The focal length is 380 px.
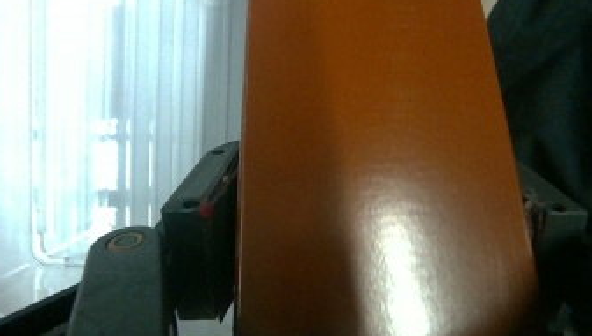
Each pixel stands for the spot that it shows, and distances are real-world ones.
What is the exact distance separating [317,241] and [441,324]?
0.086 ft

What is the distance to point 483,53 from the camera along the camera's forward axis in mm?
81

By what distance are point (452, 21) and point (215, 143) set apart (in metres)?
0.124

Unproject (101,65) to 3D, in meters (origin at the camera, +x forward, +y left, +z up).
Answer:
(0.178, 0.088, 0.047)

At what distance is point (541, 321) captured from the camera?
0.216 feet

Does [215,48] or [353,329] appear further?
[215,48]

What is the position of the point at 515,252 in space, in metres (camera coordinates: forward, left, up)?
(0.069, -0.041, -0.016)

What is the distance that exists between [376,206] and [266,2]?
52 mm

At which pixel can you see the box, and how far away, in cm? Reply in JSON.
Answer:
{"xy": [369, 166], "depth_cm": 7.4}

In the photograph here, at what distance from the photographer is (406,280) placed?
2.67 inches

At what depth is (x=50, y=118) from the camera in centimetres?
17.9

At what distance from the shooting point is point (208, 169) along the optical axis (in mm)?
89

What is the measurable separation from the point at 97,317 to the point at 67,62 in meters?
0.158

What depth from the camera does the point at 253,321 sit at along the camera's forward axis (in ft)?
0.219

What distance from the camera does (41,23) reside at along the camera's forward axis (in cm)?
17.5

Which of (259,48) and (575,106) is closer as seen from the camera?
(259,48)

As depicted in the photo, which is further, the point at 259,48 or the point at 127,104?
the point at 127,104

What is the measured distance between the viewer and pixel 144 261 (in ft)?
0.222
